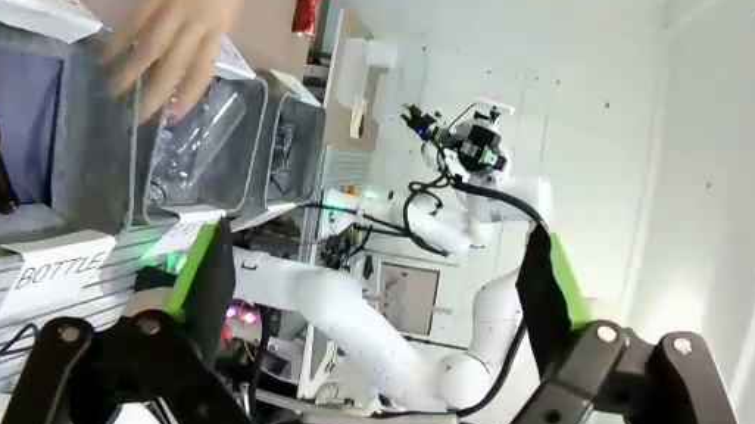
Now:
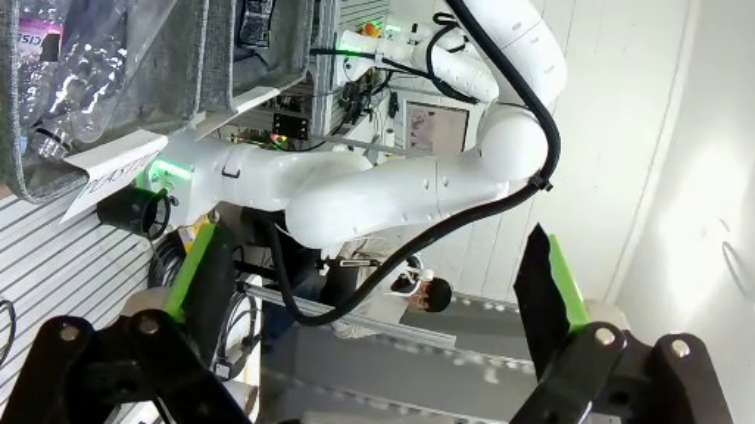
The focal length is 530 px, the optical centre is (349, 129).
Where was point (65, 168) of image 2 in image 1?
[161, 210]
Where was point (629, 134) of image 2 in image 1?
[591, 292]
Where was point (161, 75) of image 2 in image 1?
[217, 172]
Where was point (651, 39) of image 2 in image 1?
[609, 202]
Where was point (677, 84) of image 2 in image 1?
[635, 242]
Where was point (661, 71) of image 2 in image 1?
[620, 231]
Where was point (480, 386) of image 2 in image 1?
out of view
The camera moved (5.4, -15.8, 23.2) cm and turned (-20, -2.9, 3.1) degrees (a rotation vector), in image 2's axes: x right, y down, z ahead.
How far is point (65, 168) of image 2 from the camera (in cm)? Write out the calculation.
Same point in image 1: (161, 210)
Lens distortion: too large to triangulate
Depth by eye ≈ 46.1 cm
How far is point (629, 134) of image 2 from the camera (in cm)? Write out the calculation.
Same point in image 1: (591, 292)
Lens distortion: too large to triangulate
Depth by eye ≈ 268.7 cm
